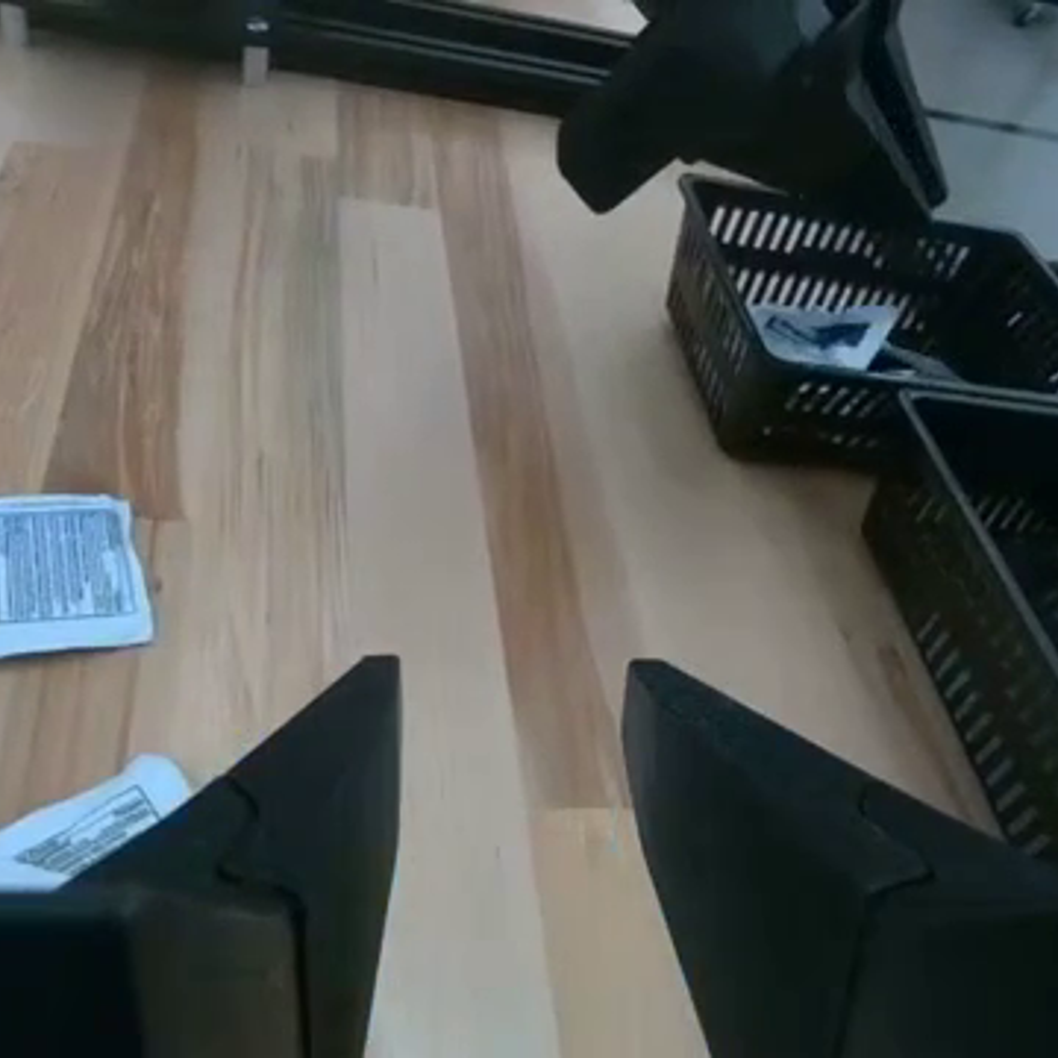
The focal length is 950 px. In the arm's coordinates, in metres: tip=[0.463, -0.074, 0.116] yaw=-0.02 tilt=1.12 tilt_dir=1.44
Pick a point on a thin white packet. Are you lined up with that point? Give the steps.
Thin white packet: at (48, 562)
Going straight down, the gripper lands at: (351, 1014)
Gap right in the picture ≈ -0.088 m
Gap up in the picture ≈ 0.104 m
Picture right, in the arm's axes = (cos(yaw), sin(yaw)) = (cos(-0.02), sin(-0.02)) = (1.000, -0.020)
Picture up, in the arm's axes = (-sin(yaw), cos(yaw)) = (0.020, 1.000)
Move = gap right * picture right + gap up * picture up = -0.088 * (1.000, -0.020) + 0.104 * (0.020, 1.000) = (-0.086, 0.106) m
Goal = tip + move = (0.463, -0.074) + (-0.086, 0.106) = (0.377, 0.032) m
Length of the move = sqrt((-0.086)^2 + 0.106^2) = 0.136 m
Lined up (within 0.02 m)? 0.136 >= 0.02, so no
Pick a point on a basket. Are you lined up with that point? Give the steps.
Basket: at (994, 321)
Going straight down, the gripper lands at: (351, 1014)
Gap right in the picture ≈ 0.253 m
Gap up in the picture ≈ 0.271 m
Picture right, in the arm's axes = (cos(yaw), sin(yaw)) = (cos(-0.02), sin(-0.02)) = (1.000, -0.020)
Picture up, in the arm's axes = (-sin(yaw), cos(yaw)) = (0.020, 1.000)
Move = gap right * picture right + gap up * picture up = 0.253 * (1.000, -0.020) + 0.271 * (0.020, 1.000) = (0.258, 0.266) m
Goal = tip + move = (0.463, -0.074) + (0.258, 0.266) = (0.721, 0.192) m
Length of the move = sqrt(0.258^2 + 0.266^2) = 0.371 m
Lined up (within 0.02 m)? 0.371 >= 0.02, so no
